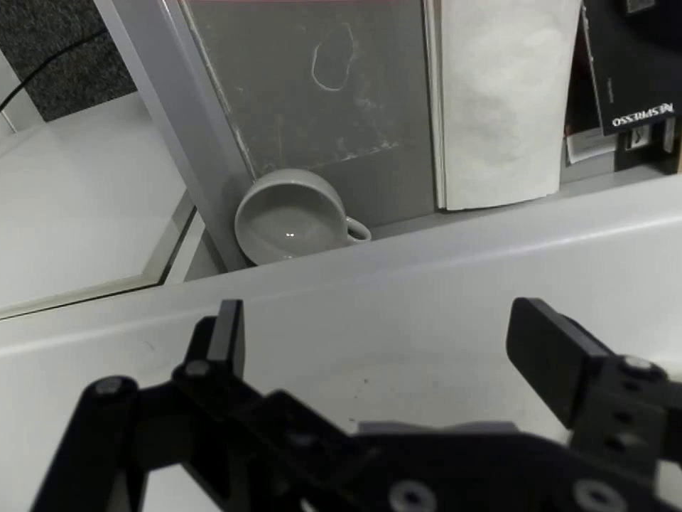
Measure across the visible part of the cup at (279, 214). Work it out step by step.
Real size ~ 9.4 cm
Edge pixels: (233, 225), (341, 201)
Apparent size = sqrt((341 - 233)**2 + (225 - 201)**2) = 111 px
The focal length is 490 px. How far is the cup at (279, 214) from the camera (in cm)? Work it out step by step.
Distance = focal length * real size / apparent size = 490 * 9.4 / 111 = 41.5 cm
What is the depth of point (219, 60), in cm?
39.4
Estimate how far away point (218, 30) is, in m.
0.38
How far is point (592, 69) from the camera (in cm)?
34.6
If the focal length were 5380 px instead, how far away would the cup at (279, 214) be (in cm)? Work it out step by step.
Distance = focal length * real size / apparent size = 5380 * 9.4 / 111 = 455.6 cm
